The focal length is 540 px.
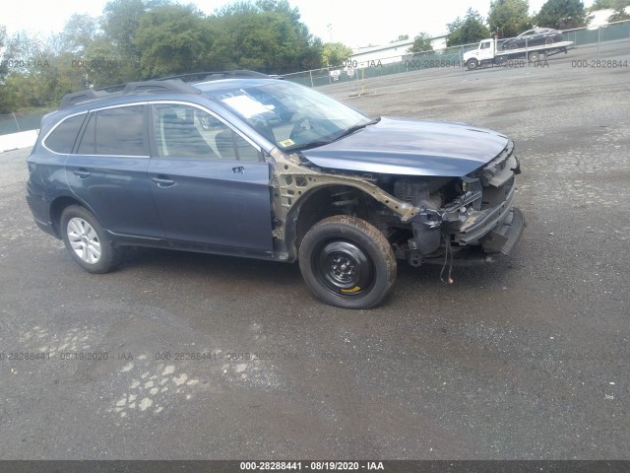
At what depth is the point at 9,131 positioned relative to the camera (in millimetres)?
29969

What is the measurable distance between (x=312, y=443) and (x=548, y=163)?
21.2 feet

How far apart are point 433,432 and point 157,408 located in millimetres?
1744

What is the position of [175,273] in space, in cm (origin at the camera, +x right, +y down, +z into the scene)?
(-146, 39, 569)

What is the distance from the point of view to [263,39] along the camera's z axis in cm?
5672

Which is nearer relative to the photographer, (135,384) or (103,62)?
(135,384)

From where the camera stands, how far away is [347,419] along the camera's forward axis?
3.17 m

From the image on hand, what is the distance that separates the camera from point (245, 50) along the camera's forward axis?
56.5m

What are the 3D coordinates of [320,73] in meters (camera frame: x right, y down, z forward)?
(0.40, -12.17, 40.66)

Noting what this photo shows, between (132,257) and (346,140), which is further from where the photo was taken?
(132,257)

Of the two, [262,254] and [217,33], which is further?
[217,33]

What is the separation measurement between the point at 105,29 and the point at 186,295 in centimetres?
4463

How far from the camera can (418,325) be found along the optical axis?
405cm

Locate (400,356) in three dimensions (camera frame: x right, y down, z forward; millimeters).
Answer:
(581, 816, 3713)

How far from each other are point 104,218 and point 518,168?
13.0ft

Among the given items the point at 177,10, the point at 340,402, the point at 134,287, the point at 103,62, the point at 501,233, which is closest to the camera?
the point at 340,402

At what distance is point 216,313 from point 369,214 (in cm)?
156

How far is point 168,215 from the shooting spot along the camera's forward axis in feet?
16.2

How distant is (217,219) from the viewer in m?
4.68

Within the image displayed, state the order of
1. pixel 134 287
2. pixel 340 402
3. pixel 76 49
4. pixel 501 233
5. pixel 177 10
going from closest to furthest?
1. pixel 340 402
2. pixel 501 233
3. pixel 134 287
4. pixel 177 10
5. pixel 76 49

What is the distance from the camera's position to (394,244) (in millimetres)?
4348

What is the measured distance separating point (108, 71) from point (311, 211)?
30.6m

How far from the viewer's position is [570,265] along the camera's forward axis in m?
4.65
